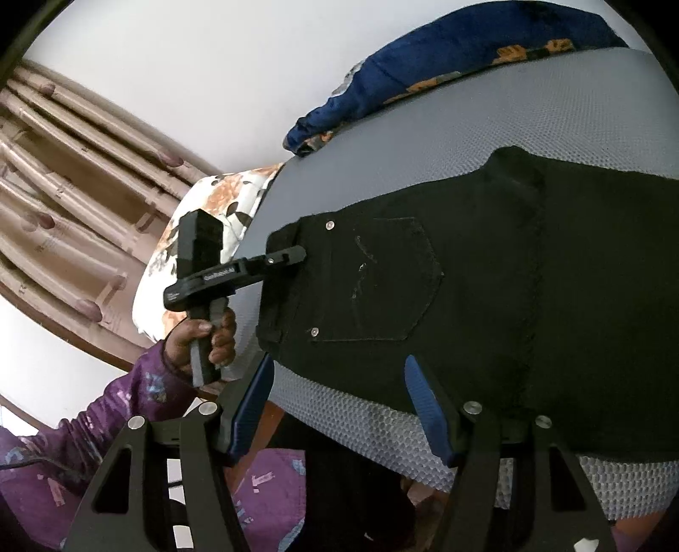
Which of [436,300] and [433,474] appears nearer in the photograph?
[433,474]

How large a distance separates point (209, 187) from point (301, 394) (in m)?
0.78

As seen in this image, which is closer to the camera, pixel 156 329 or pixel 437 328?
pixel 437 328

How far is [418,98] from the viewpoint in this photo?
37.1 centimetres

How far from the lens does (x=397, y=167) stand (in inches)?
12.69

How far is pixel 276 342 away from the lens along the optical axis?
12.15 inches

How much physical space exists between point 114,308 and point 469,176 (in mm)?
1217

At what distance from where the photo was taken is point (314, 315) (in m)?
0.28

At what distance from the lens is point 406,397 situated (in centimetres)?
17.6

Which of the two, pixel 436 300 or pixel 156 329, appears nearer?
pixel 436 300

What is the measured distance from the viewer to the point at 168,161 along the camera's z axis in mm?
831

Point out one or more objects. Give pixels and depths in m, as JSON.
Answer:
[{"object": "black pants", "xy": [488, 298], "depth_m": 0.157}]

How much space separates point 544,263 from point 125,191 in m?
1.21

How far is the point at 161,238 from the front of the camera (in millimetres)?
751

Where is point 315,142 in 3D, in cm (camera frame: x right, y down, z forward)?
(-5.7, -35.9, 57.2)

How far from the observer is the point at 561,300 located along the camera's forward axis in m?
0.12

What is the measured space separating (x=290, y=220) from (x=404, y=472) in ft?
1.47

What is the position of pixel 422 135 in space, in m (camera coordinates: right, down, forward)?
(0.121, -0.219, 0.316)
